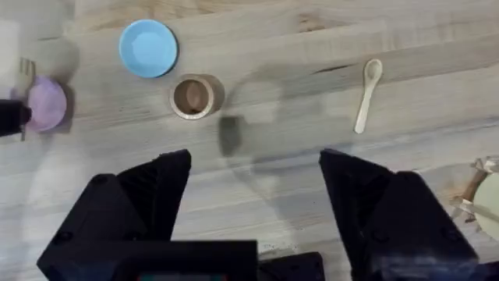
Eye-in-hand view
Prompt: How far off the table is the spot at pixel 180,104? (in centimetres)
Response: about 4.9 centimeters

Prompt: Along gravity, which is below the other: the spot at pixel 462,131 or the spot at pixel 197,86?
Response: the spot at pixel 462,131

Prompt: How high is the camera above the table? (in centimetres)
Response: about 42.3 centimeters

